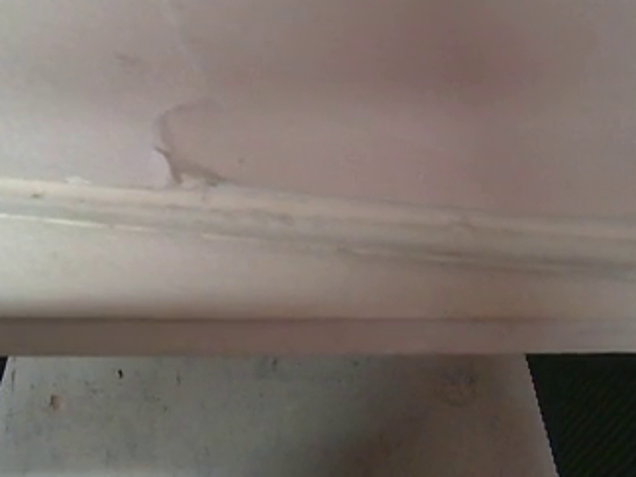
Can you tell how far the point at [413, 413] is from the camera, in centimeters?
That's 18.9 centimeters.
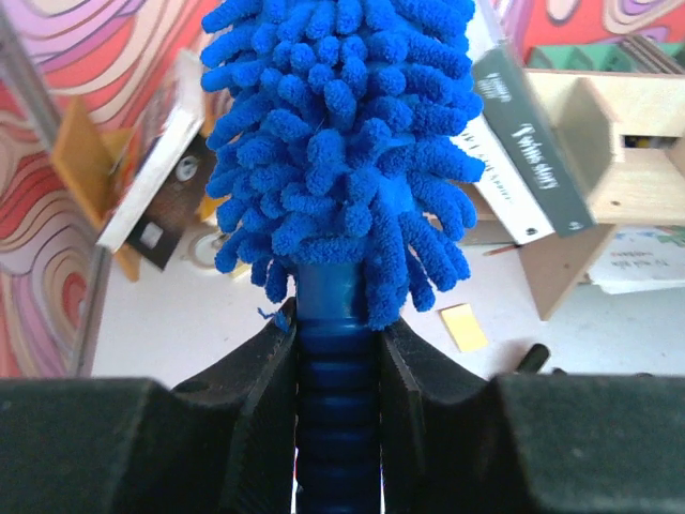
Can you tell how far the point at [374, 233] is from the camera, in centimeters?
That's 11.0 centimeters.
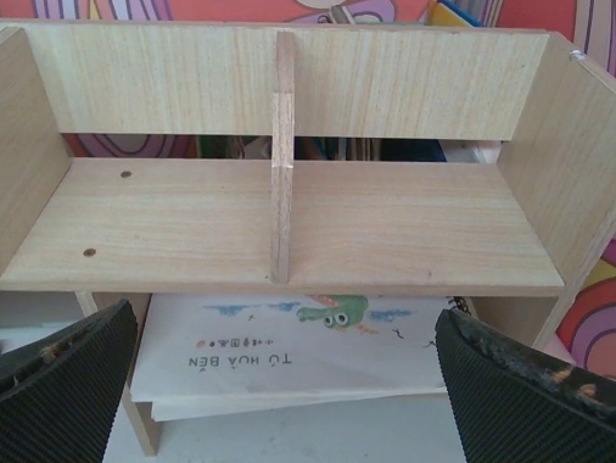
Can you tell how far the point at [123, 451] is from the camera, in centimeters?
That's 46.2 centimeters.
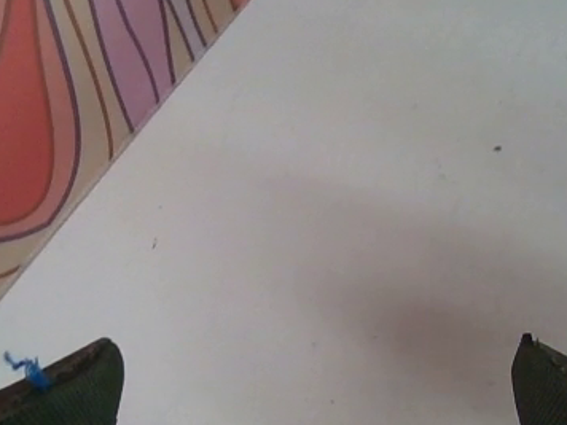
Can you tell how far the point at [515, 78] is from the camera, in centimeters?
That's 32.1 centimeters.
